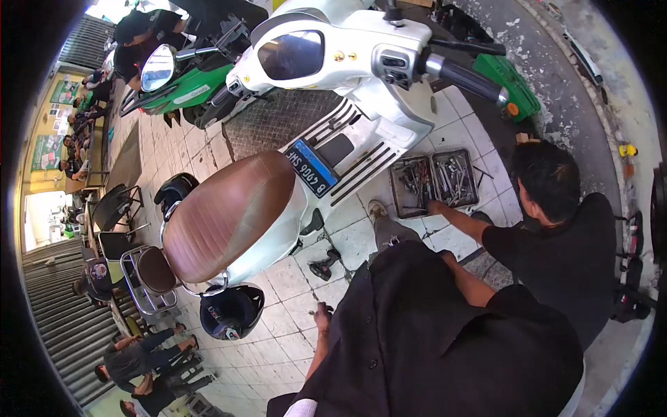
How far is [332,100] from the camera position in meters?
1.32

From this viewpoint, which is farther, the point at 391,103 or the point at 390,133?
the point at 390,133

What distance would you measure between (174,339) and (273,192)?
2.57 metres

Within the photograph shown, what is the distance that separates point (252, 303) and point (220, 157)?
3.882 ft

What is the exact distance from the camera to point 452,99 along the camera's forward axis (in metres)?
1.17

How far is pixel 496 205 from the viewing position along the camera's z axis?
117.5 cm

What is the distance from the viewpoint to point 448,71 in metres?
0.20

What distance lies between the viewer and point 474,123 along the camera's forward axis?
1.16 metres

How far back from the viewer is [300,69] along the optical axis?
0.28m

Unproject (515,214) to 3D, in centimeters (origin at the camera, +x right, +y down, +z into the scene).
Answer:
(122.2, -1.3, 113.8)

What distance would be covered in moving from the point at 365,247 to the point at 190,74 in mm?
1501

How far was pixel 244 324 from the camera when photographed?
750 millimetres

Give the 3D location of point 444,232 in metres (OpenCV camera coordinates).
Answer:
(0.667, 0.105, 1.285)

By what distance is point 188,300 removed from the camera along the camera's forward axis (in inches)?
67.91

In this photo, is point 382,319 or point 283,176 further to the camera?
point 283,176

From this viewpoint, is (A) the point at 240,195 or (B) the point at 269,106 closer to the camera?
(A) the point at 240,195

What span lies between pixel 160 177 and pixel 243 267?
1.83m

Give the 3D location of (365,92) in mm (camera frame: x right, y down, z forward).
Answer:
(51, -276, 415)

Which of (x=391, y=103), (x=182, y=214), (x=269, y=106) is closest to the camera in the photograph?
(x=391, y=103)

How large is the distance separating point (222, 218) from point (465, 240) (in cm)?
137.9

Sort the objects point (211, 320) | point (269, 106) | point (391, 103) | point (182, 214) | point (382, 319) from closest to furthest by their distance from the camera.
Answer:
point (382, 319)
point (391, 103)
point (182, 214)
point (211, 320)
point (269, 106)

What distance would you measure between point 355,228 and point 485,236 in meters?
0.80

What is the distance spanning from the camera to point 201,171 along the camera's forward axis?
1536 mm
